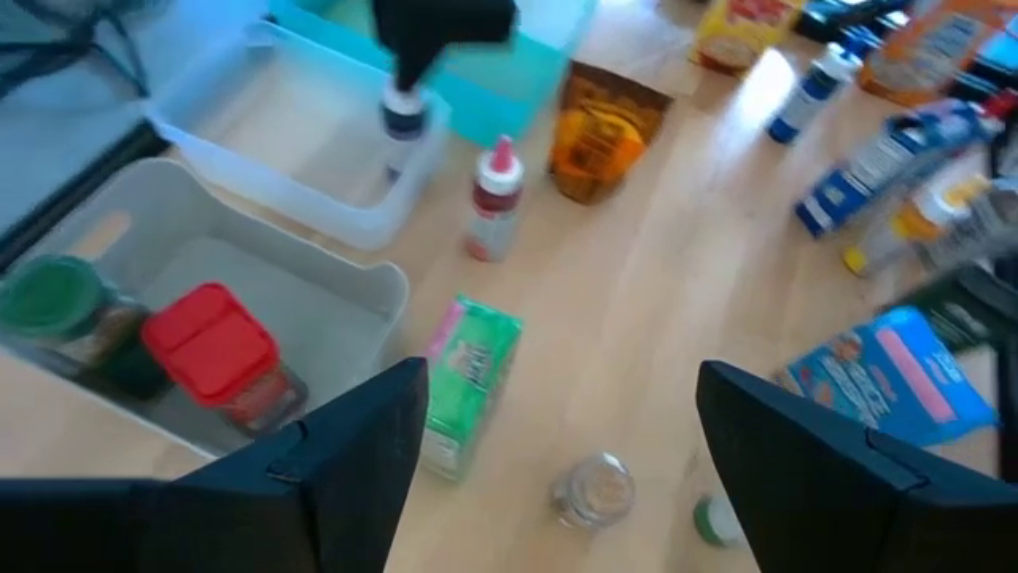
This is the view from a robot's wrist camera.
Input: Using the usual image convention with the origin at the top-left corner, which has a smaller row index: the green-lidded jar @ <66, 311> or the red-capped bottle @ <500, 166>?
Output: the red-capped bottle
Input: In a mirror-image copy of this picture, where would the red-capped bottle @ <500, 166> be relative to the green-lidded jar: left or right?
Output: left
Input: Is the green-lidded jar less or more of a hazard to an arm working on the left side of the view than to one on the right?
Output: more
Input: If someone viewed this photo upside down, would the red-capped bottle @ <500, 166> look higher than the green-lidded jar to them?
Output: no
